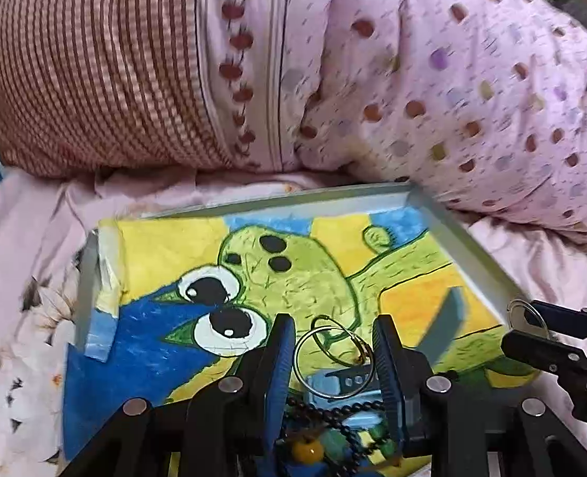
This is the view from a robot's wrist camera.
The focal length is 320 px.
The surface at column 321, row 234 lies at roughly 31.2 centimeters from the camera.
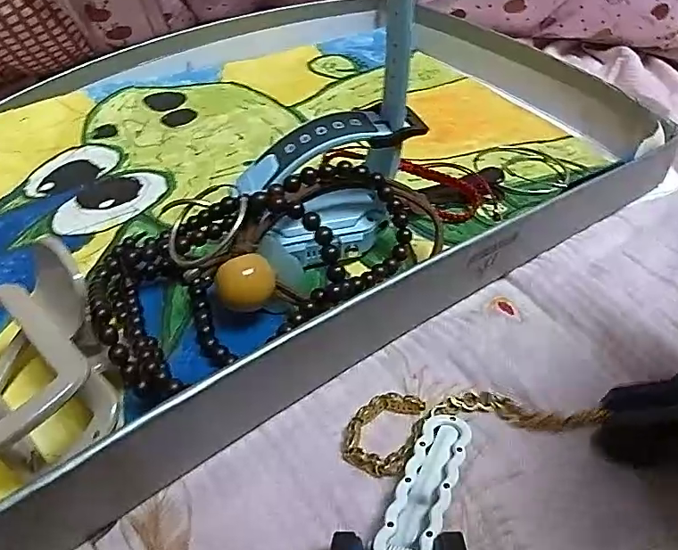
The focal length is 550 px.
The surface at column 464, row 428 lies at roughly 13.7 centimeters from the camera.
